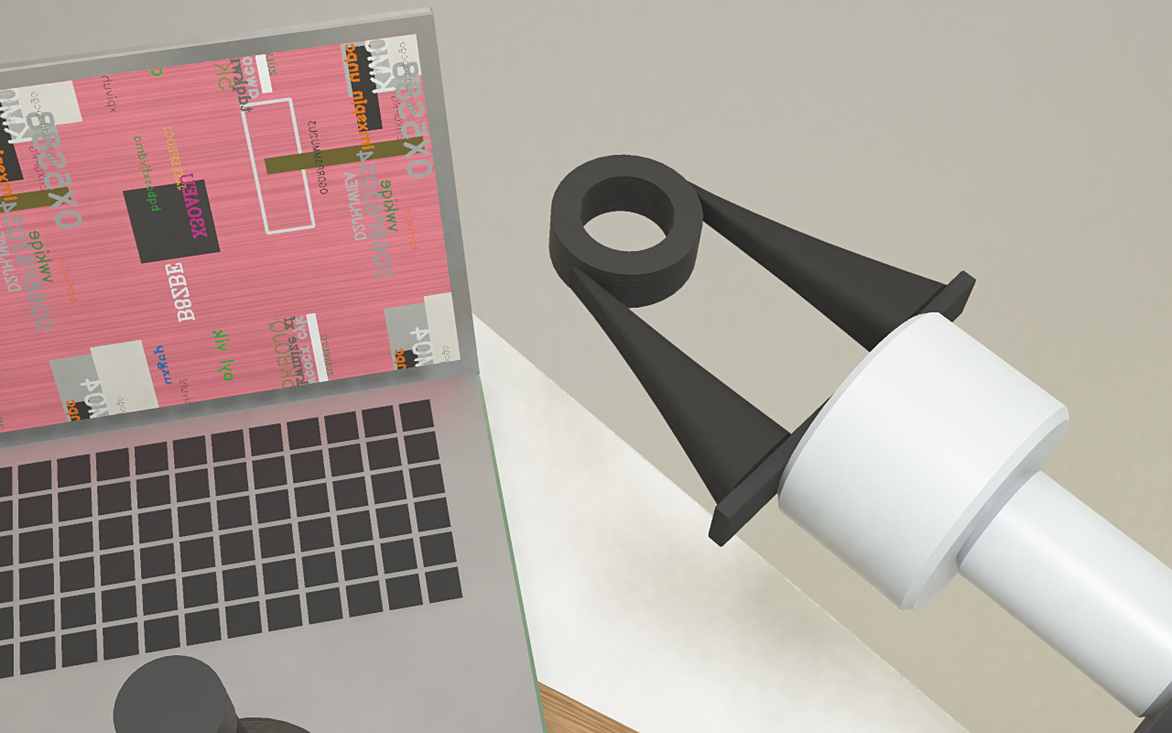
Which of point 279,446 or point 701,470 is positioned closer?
point 701,470

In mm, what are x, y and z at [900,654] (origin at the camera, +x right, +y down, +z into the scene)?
(312, 285, 1577)

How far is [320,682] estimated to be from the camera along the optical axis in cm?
73.4

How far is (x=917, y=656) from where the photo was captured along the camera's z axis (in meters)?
1.577

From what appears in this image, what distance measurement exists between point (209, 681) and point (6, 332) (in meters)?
0.388

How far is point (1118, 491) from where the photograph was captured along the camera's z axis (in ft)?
5.500

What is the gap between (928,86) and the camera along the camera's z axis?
1.971m

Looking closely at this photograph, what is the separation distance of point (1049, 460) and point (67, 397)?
1.181 metres

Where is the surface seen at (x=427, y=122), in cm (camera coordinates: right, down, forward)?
(-7.4, -11.4, 74.3)

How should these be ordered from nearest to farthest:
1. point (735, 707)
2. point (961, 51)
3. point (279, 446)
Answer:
1. point (735, 707)
2. point (279, 446)
3. point (961, 51)

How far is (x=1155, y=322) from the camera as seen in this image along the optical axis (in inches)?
70.45

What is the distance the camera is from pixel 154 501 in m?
0.781

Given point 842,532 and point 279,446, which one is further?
point 279,446

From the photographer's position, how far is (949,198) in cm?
187.9

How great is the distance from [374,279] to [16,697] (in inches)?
10.05

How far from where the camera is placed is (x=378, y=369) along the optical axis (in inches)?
31.94

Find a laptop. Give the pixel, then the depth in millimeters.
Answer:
(248,388), 803 millimeters

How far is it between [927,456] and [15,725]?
1.524 feet
